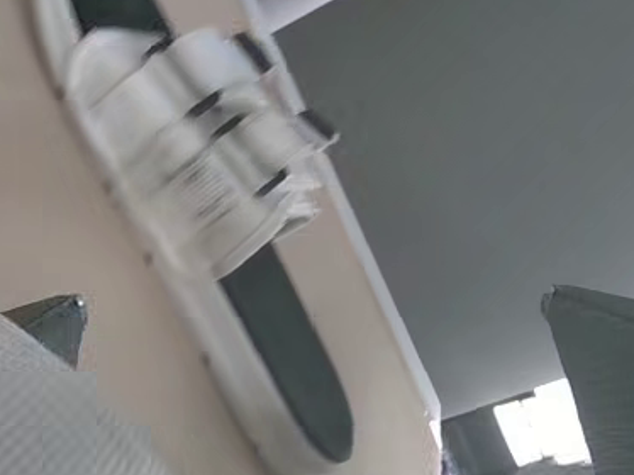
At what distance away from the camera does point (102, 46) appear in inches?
10.84

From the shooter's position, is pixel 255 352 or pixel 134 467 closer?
pixel 134 467

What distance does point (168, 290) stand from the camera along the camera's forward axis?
0.296m

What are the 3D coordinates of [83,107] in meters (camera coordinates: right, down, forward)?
(-0.100, -0.056, 0.283)

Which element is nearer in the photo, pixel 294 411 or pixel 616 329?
pixel 616 329

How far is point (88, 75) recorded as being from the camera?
27.8 cm

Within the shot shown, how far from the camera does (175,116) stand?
282 millimetres

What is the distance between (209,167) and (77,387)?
0.222m

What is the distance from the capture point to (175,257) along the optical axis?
29.7 centimetres

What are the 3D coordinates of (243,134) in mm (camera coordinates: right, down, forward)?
(-32, -44, 287)

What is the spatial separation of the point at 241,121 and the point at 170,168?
3.7 centimetres

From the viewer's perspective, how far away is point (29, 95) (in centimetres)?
26.6

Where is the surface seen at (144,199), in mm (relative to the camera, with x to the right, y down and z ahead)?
(-76, -17, 292)

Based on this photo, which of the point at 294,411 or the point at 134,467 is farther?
the point at 294,411

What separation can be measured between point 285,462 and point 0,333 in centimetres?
25.8

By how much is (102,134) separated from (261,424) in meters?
0.148

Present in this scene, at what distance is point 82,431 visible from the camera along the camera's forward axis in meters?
0.068

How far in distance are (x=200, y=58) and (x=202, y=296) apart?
10.2 centimetres

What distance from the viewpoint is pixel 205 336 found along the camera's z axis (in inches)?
11.67

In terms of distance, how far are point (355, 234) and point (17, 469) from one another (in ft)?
1.986

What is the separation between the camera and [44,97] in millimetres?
276
